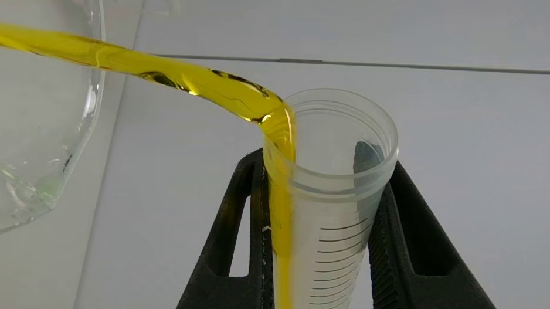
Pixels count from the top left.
<question>What's the as-the-crow-flies distance from the point at x=82, y=75 to the point at x=149, y=36?
a) 0.077 m
b) 0.115 m</question>
<answer>b</answer>
<question>Calculate the distance from the point at x=150, y=246 to the point at x=489, y=176.
a) 0.303 m
b) 0.559 m</question>
<answer>a</answer>
<question>In this picture, how far from the camera is the point at x=150, y=246?
a) 0.313 m
b) 0.199 m</question>
<answer>a</answer>
